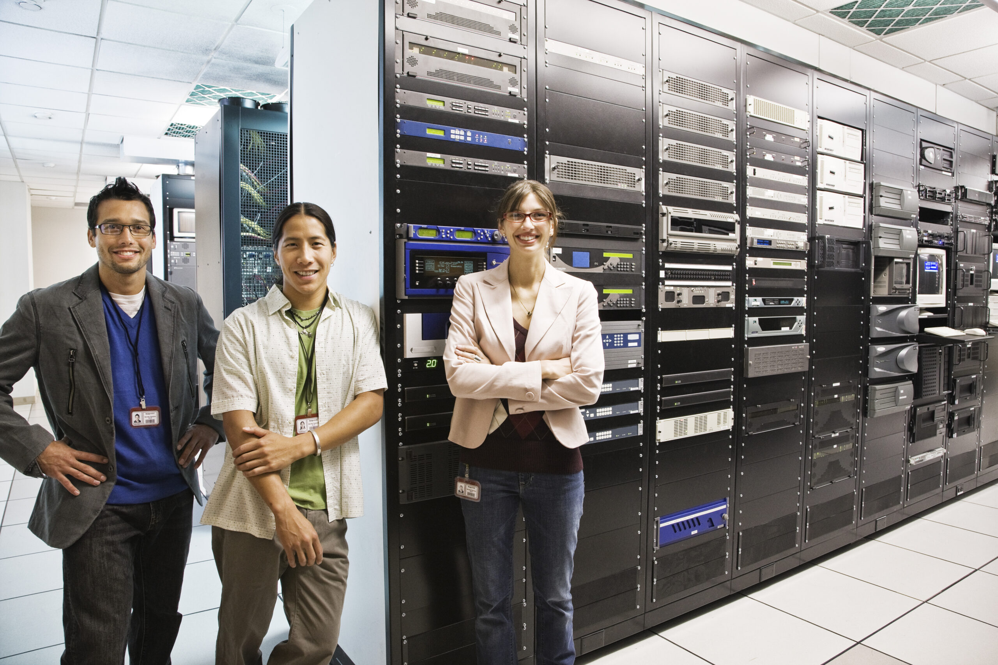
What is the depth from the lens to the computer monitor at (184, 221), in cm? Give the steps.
Opposite edges: (183, 208), (183, 237)
Physical span parallel to the image plane ≈ 28.8 cm
Span in pixels = 237 - 208 = 29 px
Focal length ≈ 590 px
Distance = focal length × physical span / span in pixels = 590 × 28.8 / 29 = 585.9 cm
